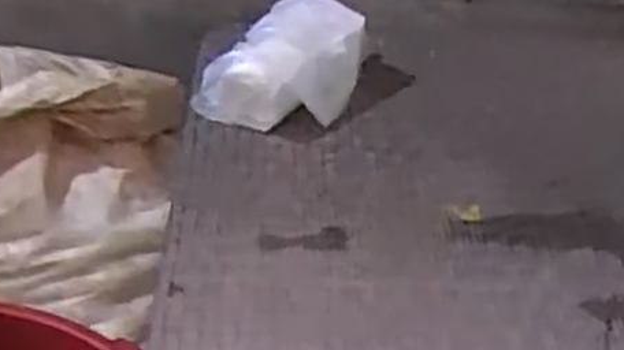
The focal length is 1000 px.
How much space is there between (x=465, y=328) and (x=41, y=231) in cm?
94.8

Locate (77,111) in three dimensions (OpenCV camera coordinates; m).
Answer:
(-0.306, -0.083, 1.333)

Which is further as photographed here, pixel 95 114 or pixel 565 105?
pixel 95 114

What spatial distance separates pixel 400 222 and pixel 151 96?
85.5cm

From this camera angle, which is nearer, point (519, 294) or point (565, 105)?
point (519, 294)

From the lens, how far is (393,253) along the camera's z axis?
0.596m

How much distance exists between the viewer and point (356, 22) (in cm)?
72.8

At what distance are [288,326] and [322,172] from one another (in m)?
0.143

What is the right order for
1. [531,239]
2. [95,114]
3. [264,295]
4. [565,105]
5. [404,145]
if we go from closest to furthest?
[264,295] < [531,239] < [404,145] < [565,105] < [95,114]

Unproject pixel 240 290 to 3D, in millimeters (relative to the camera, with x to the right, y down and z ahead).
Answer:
(-40, 65, 560)

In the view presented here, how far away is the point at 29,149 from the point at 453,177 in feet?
2.677

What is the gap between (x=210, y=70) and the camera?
697 millimetres

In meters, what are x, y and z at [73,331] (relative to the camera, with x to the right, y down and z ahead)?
(-0.184, 0.121, 0.778)

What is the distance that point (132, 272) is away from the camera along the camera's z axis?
140.0 cm

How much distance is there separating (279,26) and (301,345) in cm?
28.4

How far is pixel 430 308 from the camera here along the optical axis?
55.5 centimetres

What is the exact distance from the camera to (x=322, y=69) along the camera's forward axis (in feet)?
2.376

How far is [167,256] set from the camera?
0.585m

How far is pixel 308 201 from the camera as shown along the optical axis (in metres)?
0.627

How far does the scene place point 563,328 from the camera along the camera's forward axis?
0.544 meters

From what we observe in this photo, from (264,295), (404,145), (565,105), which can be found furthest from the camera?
(565,105)

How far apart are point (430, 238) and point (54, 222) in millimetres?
886

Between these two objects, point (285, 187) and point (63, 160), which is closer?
point (285, 187)
